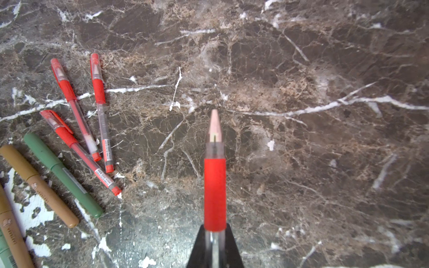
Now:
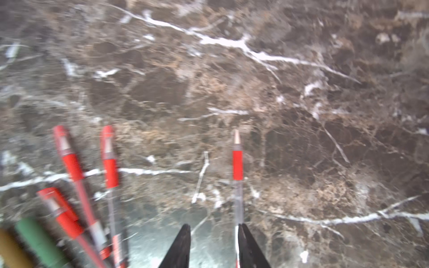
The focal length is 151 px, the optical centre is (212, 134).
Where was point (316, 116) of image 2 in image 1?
[276, 26]
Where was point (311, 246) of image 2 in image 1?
[277, 135]
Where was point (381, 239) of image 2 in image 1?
[342, 123]
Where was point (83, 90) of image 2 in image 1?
[74, 31]
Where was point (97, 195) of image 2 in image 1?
[89, 113]
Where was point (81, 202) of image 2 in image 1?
[75, 120]
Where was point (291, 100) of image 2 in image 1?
[253, 15]
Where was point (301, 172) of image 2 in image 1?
[265, 74]
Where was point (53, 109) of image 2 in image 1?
[51, 50]
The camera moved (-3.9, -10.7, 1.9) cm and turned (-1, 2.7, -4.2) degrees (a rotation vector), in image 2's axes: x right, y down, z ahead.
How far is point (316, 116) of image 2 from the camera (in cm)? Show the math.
In image 1: (276, 26)
Lens distortion: small, but non-square pixels can throw off triangulation
Estimated depth ~ 17.5 cm
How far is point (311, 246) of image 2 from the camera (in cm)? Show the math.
In image 1: (277, 135)
Lens distortion: small, but non-square pixels can throw off triangulation
Estimated depth ~ 15.9 cm
